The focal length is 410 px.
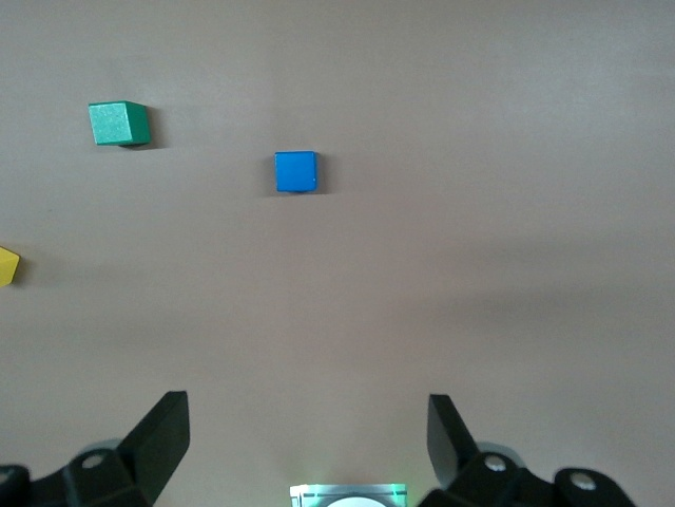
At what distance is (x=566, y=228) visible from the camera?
566 mm

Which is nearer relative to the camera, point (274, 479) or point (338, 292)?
point (338, 292)

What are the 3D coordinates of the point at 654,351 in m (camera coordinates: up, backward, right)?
(-0.143, -0.604, 0.470)

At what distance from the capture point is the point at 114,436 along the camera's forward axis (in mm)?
651

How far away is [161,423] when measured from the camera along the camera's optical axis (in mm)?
127

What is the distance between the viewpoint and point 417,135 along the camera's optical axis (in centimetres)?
54.2

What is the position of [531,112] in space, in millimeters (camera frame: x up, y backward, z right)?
(187, -533, 251)

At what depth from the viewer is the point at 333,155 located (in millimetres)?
549

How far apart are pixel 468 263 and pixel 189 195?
0.403 metres

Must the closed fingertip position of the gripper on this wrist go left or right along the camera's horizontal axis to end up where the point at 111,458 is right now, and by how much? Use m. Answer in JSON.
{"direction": "left", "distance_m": 0.049}

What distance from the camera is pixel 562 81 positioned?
524mm

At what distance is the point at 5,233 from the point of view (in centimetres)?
57.9

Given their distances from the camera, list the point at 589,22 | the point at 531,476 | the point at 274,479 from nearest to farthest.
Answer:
the point at 531,476 < the point at 589,22 < the point at 274,479

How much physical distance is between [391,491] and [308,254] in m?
0.420

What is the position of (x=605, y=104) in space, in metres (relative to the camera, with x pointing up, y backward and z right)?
(0.198, -0.529, 0.348)

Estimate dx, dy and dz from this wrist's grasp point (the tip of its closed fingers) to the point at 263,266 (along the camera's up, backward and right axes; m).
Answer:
(0.043, -0.421, -0.099)

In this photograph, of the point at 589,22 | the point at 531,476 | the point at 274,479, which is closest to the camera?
the point at 531,476

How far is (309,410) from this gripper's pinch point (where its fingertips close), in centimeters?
50.6

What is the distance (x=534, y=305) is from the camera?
1.940 ft

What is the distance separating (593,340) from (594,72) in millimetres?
375

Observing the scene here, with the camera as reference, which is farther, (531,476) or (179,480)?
(179,480)

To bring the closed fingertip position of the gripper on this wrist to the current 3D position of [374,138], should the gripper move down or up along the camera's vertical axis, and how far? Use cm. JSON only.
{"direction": "up", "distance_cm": 21.4}

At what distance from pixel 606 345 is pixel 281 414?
1.656ft

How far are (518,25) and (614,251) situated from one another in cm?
33.4

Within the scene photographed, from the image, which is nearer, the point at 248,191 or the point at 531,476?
the point at 531,476

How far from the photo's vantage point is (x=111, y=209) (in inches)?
22.43

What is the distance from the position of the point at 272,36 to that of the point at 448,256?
0.373 meters
